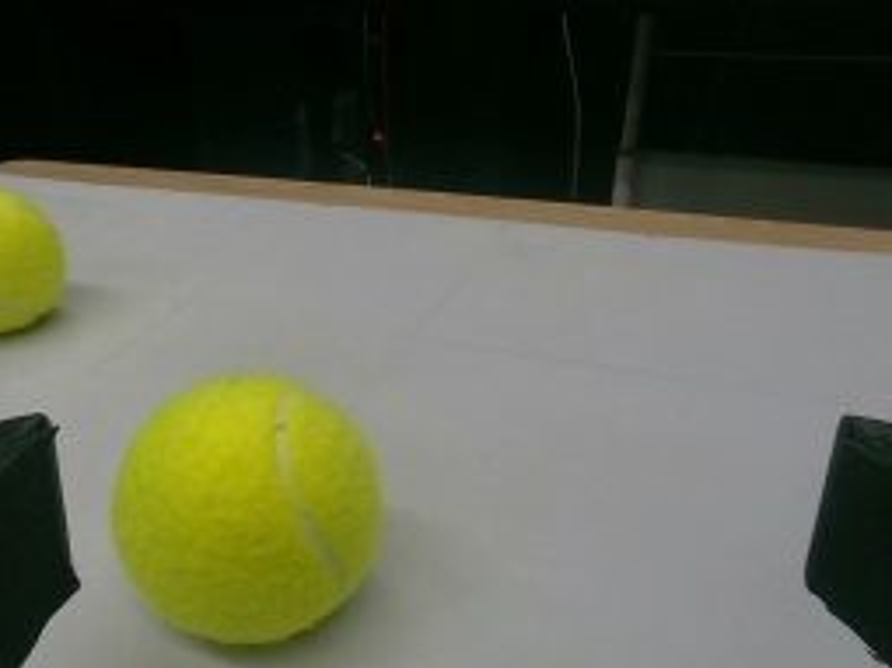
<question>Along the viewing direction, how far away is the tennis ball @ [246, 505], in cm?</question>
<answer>16.1</answer>
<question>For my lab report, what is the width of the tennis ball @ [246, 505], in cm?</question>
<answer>6.1</answer>
